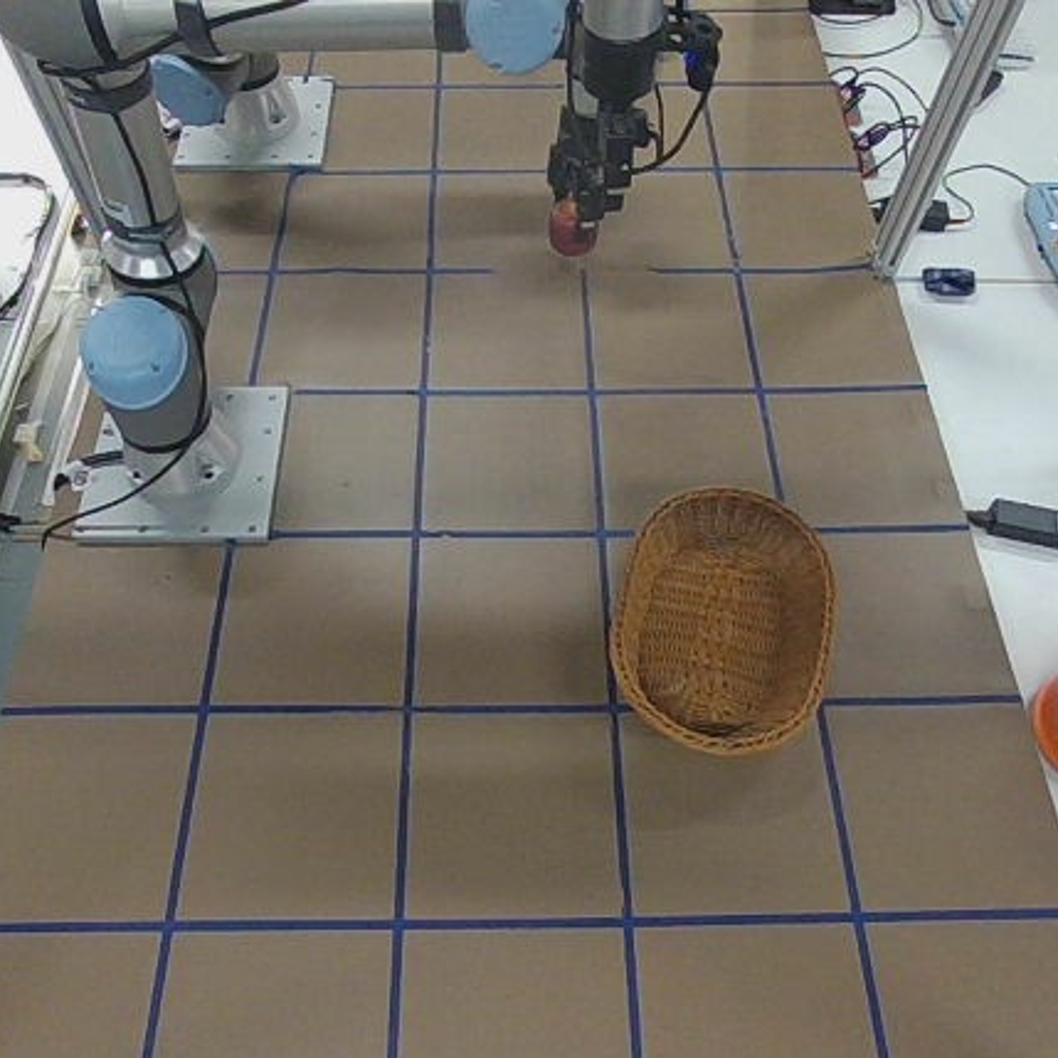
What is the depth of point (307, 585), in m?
1.150
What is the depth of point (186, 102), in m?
1.355
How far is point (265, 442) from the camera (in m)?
1.242
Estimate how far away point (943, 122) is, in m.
1.184
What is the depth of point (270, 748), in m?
1.042
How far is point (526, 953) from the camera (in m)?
0.932
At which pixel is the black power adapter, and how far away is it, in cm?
(1012, 521), 125.4 cm
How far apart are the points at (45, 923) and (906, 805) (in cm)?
93.1
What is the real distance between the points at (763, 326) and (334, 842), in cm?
94.9
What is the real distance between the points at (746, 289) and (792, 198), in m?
0.233
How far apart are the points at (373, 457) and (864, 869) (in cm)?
78.6
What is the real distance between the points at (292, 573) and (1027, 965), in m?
0.922
